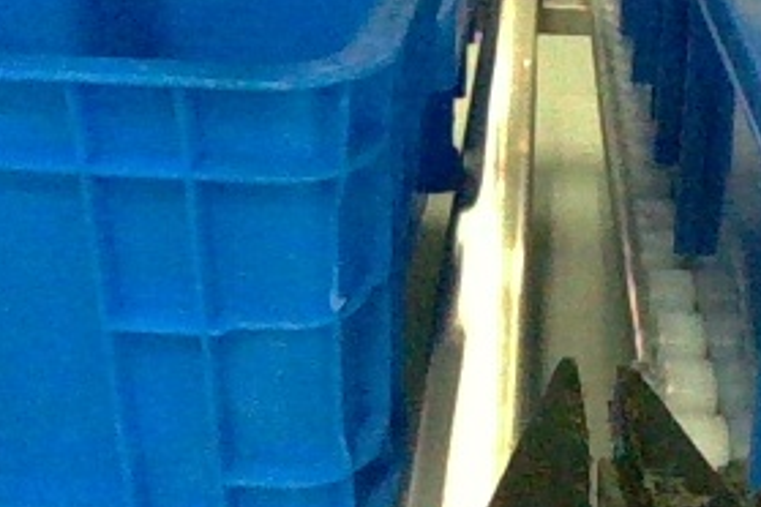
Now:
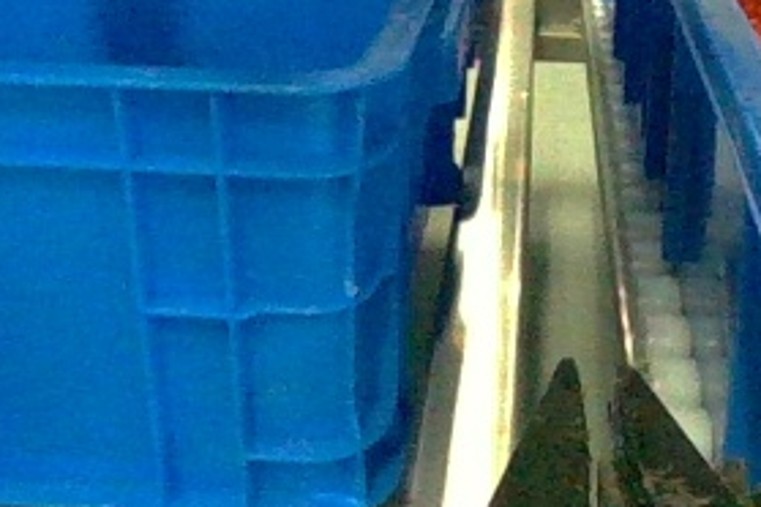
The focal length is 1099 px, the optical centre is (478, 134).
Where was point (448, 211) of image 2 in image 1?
[447, 198]
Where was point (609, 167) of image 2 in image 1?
[617, 148]
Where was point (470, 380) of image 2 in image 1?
[469, 383]
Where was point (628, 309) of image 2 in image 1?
[638, 304]
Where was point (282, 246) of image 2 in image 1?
[260, 257]
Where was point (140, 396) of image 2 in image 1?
[107, 418]
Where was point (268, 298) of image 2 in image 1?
[246, 313]
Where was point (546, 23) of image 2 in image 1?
out of view
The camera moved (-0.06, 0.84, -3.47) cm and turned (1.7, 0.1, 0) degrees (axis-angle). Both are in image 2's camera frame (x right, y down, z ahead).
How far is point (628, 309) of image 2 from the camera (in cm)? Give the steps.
Same point in image 1: (638, 304)
Lens distortion: small
Corrected for the turn = (638, 304) rotated by (-1.7, -0.1, 0) degrees = (637, 338)
Disparity in y = 338 - 309 = 29 px
Pixels from centre = 338 - 134 = 204 px
Depth = (focal length × move down - pixels from centre × move ahead) / disparity = (1099 × 0.84 - 204 × (-3.47)) / 29 = (923.16 - (-707.88)) / 29 = 1631.04 / 29 = 56.2 cm
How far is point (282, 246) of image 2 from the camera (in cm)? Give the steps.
Same point in image 1: (260, 257)
Lens distortion: small
Corrected for the turn = (260, 257) rotated by (-1.7, -0.1, 0) degrees = (257, 290)
Disparity in y = 290 - 246 = 44 px
Pixels from centre = 290 - 134 = 156 px
Depth = (focal length × move down - pixels from centre × move ahead) / disparity = (1099 × 0.84 - 156 × (-3.47)) / 44 = (923.16 - (-541.32)) / 44 = 1464.48 / 44 = 33.3 cm
